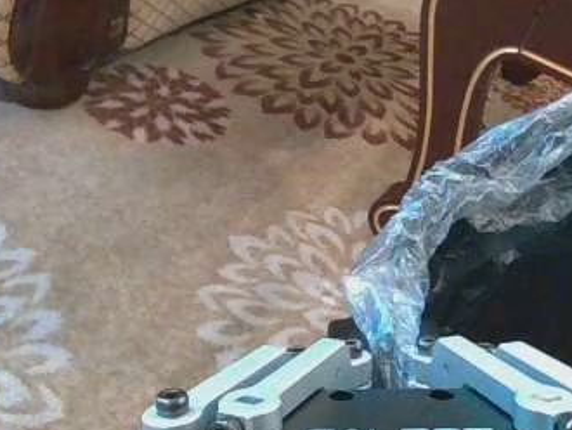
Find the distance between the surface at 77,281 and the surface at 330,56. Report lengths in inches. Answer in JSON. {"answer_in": 29.1}
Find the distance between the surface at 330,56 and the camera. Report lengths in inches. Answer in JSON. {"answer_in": 51.3}
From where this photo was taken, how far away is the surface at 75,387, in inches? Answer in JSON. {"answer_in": 25.7}
